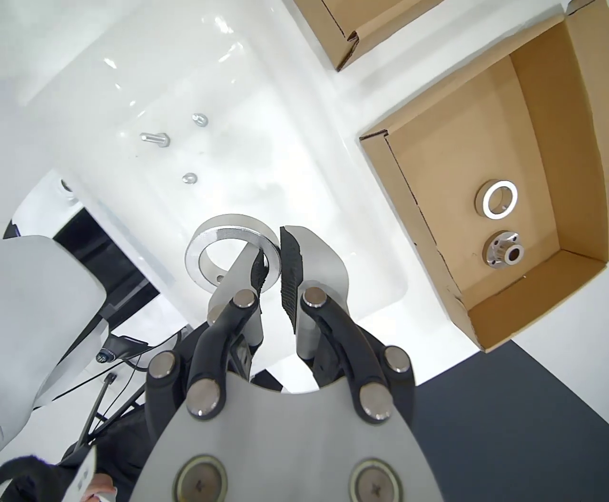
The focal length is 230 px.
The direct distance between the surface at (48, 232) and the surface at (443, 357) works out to 98.1 centimeters.
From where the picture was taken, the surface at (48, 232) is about 59.5 centimeters away.
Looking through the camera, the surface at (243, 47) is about 21.9 centimeters away.
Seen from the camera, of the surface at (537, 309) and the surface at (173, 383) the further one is the surface at (537, 309).
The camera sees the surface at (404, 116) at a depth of 19.0 centimeters.
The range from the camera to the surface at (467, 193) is 28.2 centimeters.
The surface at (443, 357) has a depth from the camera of 37.8 centimeters.
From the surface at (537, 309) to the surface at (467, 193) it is 18.6 centimeters.
